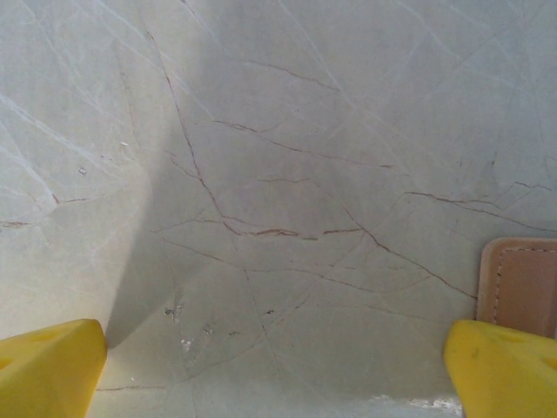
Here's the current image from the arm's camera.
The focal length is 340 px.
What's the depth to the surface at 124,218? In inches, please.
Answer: Roughly 3.6 inches.
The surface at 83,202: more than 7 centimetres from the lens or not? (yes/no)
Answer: Yes.
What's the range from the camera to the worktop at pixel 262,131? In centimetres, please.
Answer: Roughly 8.9 centimetres.
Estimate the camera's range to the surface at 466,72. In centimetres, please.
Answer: Roughly 8.6 centimetres.
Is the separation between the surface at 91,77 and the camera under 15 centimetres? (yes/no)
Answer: Yes.
